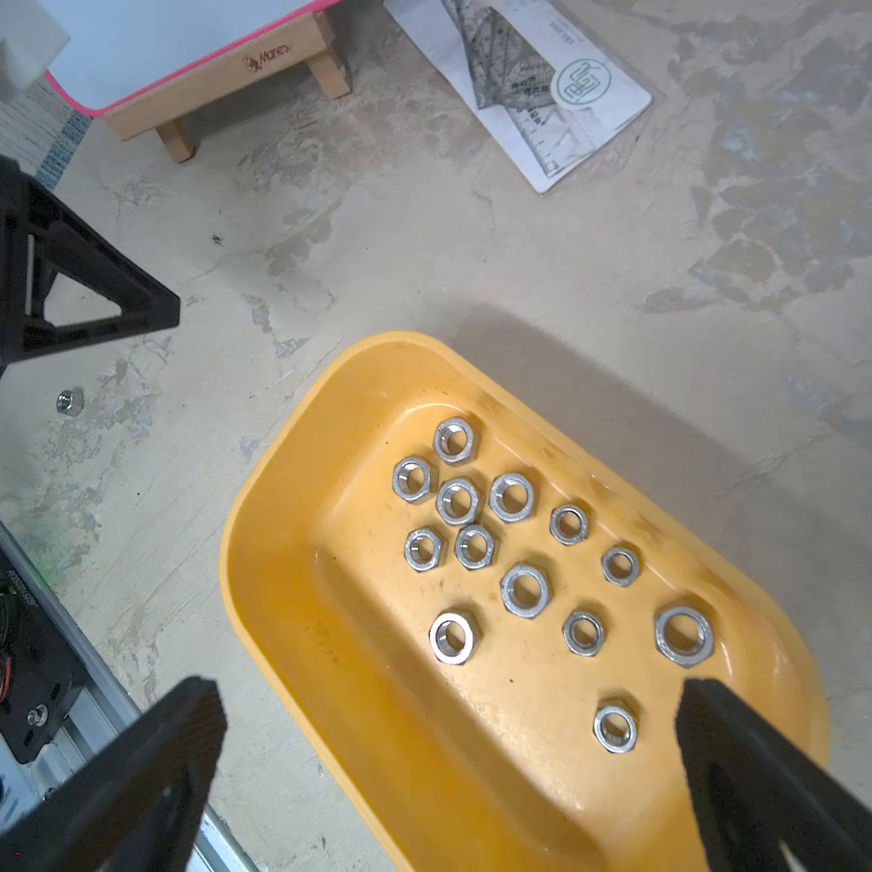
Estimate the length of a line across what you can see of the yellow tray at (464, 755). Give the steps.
Physical size ≈ 16.3 cm
Edge pixels: (372, 828), (635, 490)
Apparent size = √((635 - 372)² + (828 - 490)²) = 428 px
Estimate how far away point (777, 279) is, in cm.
24.6
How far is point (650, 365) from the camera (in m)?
0.26
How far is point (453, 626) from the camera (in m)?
0.26
